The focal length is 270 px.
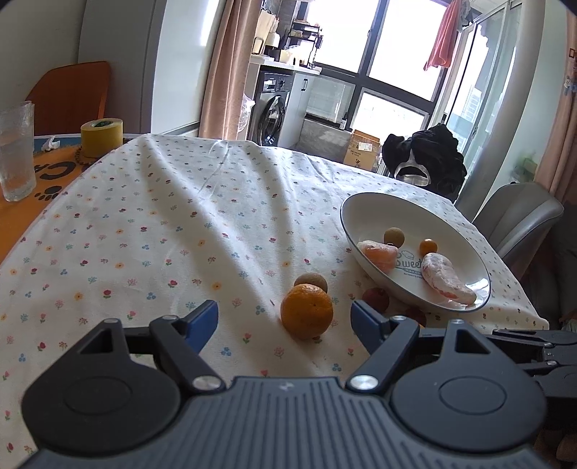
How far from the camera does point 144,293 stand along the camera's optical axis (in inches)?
7.28

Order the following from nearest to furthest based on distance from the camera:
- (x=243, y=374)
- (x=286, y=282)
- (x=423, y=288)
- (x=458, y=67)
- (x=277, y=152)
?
(x=243, y=374) < (x=286, y=282) < (x=423, y=288) < (x=277, y=152) < (x=458, y=67)

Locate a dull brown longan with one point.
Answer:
[311, 281]

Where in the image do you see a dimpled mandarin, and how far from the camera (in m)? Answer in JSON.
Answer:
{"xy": [307, 311], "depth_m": 0.177}

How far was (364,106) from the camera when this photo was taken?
2479mm

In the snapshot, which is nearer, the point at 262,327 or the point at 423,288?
the point at 262,327

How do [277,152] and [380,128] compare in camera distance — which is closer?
[277,152]

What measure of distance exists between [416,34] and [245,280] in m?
2.889

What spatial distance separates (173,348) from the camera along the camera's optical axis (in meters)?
0.073

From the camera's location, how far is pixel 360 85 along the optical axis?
232.2cm

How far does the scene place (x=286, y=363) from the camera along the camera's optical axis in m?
0.169

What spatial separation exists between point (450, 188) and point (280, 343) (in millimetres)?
1219

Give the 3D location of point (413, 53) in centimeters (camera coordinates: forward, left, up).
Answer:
(192.8, -125.8, 182.8)

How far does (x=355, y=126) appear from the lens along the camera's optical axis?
262.0cm

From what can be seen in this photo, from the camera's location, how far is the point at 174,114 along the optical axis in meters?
0.895

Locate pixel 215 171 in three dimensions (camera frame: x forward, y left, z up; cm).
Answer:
(37.2, 10.2, 10.0)

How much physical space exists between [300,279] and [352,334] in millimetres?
63

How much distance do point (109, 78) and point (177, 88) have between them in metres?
0.286

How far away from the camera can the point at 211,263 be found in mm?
224
